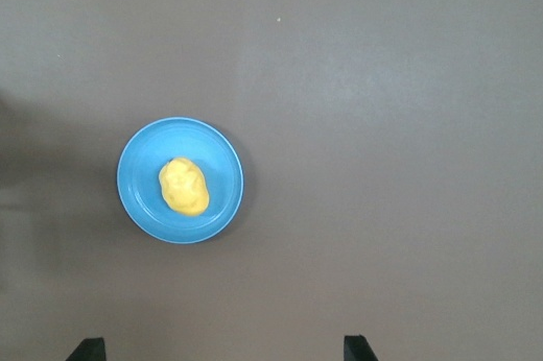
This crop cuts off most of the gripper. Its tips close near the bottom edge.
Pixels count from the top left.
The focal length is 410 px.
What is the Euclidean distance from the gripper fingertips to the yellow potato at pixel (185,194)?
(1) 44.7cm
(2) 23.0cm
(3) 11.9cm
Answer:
1
